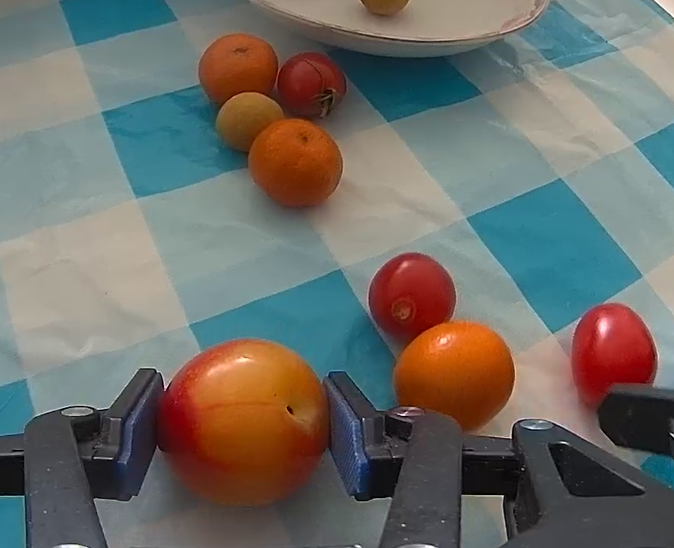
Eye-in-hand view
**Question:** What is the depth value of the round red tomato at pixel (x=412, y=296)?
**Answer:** around 17.1 centimeters

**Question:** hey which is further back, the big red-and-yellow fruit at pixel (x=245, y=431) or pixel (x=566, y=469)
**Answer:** the big red-and-yellow fruit at pixel (x=245, y=431)

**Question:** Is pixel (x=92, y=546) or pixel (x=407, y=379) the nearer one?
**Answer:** pixel (x=92, y=546)

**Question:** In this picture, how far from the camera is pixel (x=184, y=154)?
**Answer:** around 21.7 centimeters

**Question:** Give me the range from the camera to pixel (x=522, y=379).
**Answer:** around 18.1 centimeters

